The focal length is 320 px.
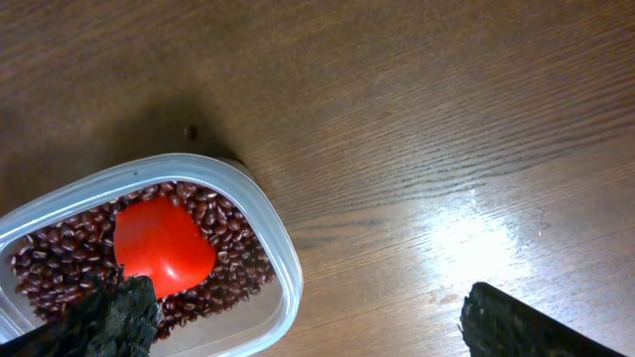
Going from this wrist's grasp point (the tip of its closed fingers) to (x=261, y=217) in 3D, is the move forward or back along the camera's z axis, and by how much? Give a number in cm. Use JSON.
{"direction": "forward", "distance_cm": 5.3}

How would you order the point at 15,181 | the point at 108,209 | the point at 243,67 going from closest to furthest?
the point at 108,209
the point at 243,67
the point at 15,181

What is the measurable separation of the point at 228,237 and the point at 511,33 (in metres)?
0.21

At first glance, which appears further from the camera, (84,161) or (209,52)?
(84,161)

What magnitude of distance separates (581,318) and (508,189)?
148mm

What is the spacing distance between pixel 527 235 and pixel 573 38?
0.446ft

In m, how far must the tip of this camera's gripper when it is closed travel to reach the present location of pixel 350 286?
0.17

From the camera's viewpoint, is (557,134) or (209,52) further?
(557,134)

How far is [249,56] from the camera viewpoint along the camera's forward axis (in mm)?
192

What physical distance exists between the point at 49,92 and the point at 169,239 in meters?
0.12

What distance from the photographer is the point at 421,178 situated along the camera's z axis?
8.72 inches

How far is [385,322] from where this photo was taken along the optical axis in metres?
0.27

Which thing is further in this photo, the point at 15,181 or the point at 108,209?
the point at 15,181

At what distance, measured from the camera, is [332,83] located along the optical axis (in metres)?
0.20

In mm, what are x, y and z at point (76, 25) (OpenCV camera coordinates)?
(-138, -88, 184)

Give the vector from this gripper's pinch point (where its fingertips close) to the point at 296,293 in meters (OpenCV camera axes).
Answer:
(-0.009, 0.024, 0.069)

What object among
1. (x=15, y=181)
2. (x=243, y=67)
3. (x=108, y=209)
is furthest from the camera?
(x=15, y=181)

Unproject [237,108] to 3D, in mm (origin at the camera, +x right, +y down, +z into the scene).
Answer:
(-48, -43, 202)

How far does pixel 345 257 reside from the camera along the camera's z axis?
243 millimetres

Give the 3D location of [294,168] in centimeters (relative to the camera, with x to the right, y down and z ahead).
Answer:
(-1.4, -0.6, 21.7)

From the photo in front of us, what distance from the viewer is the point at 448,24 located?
0.615ft

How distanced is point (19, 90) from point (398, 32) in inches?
9.19

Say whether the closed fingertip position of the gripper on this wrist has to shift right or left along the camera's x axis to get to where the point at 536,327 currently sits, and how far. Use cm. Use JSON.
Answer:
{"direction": "right", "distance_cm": 4.6}

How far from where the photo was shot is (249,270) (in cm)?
19.5

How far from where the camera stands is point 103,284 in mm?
180

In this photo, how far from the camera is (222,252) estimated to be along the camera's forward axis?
0.19 meters

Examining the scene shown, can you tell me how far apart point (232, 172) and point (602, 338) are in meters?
0.35
